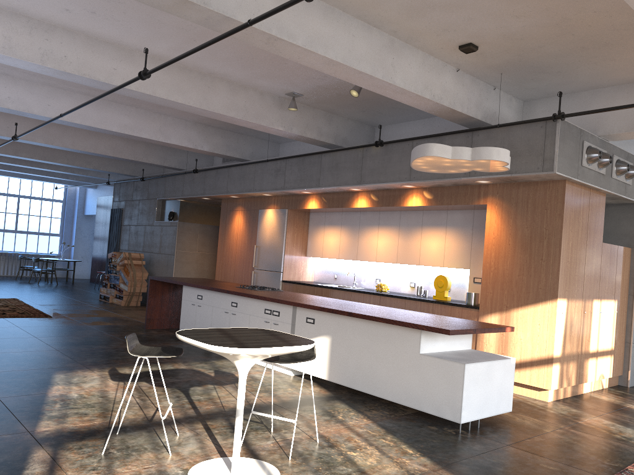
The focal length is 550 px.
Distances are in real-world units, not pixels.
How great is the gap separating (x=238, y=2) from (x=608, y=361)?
6.67m

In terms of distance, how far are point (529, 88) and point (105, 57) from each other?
5.38 meters

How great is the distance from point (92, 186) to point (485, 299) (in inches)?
687

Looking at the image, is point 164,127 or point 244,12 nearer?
point 244,12

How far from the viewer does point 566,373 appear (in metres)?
6.86

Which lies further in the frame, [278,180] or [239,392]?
[278,180]

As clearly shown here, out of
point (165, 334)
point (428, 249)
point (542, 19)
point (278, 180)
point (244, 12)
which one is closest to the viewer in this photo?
point (244, 12)

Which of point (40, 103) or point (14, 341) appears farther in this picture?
point (40, 103)

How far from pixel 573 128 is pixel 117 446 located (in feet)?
19.0

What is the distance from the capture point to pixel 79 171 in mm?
16371

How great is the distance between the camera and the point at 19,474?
3497 millimetres

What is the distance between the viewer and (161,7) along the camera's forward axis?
4.47m

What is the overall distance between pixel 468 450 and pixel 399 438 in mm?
595

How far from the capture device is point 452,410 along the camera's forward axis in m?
5.11

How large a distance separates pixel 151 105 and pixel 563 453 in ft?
27.3

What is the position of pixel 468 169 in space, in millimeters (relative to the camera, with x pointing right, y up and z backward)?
(1442, 899, -6180)

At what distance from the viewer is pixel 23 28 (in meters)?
6.10

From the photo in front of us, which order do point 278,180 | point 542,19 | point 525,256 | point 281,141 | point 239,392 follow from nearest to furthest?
point 239,392
point 542,19
point 525,256
point 278,180
point 281,141

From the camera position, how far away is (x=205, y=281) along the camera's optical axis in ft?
31.5

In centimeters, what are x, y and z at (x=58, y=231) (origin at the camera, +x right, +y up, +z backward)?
(-1093, 72, -2127)

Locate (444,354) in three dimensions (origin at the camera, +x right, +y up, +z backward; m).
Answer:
(1.04, -1.06, -5.50)

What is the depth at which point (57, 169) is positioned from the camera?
629 inches

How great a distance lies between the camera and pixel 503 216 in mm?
7237
